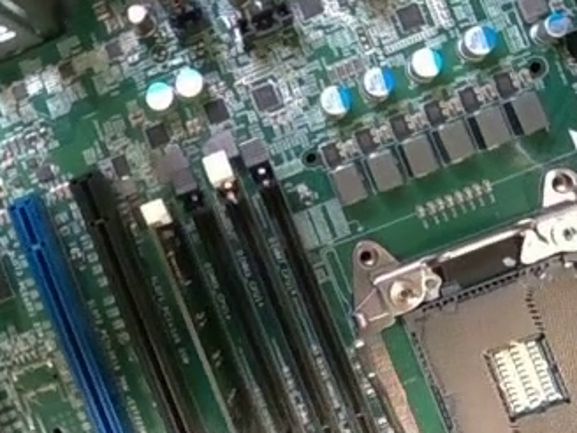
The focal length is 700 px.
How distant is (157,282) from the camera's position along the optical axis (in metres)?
0.207

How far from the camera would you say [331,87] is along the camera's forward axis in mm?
196

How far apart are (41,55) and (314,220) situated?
0.097 metres

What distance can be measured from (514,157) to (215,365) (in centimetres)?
10.4

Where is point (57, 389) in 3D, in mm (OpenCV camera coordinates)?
(-72, 54, 207)

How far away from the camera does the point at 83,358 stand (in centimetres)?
19.8

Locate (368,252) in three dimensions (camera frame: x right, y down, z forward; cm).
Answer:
(2.3, 1.1, 20.8)

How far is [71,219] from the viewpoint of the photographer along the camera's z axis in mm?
205

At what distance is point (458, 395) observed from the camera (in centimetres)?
20.7

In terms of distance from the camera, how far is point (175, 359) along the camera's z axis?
20.4cm

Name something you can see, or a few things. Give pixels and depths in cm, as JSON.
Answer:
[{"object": "cpu socket", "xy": [526, 366], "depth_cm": 20.8}]

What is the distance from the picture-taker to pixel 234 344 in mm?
203

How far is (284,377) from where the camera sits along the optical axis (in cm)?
20.5

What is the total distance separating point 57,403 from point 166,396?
0.124 feet

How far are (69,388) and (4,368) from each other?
0.022 metres
